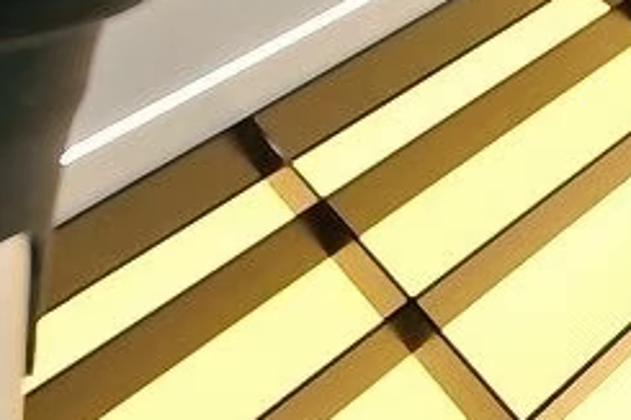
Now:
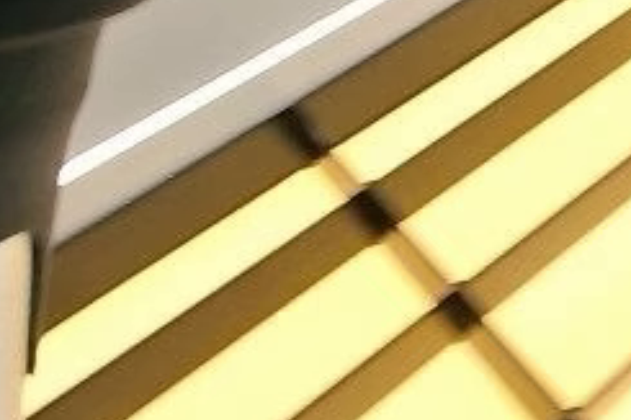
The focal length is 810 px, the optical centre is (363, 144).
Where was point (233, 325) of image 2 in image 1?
[186, 340]
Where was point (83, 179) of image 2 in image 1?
hidden
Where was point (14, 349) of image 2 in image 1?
on the gripper
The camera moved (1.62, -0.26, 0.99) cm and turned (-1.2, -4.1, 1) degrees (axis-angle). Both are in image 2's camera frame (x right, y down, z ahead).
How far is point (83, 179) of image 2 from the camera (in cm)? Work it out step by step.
Same point in image 1: hidden, so can't triangulate
Depth ≈ 90.3 cm
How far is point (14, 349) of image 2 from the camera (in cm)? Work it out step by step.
Same point in image 1: it moves with the camera, so can't triangulate
Depth ≈ 10.9 cm
